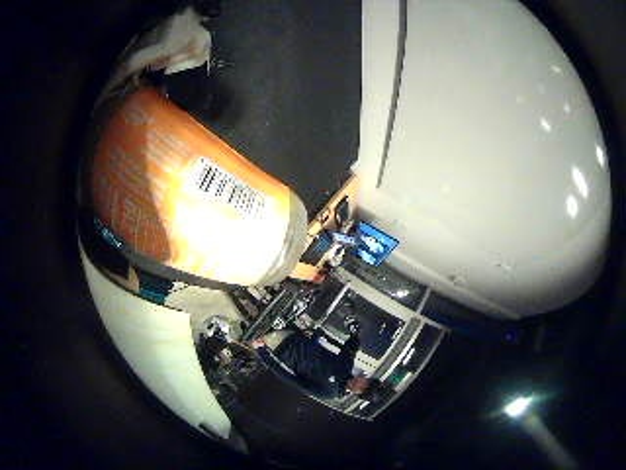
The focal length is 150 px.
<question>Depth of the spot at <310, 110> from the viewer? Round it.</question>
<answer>40 centimetres.</answer>
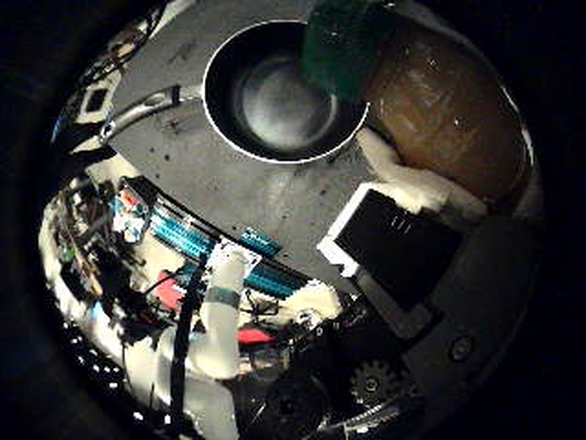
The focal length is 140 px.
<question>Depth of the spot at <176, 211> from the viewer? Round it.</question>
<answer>33 centimetres.</answer>
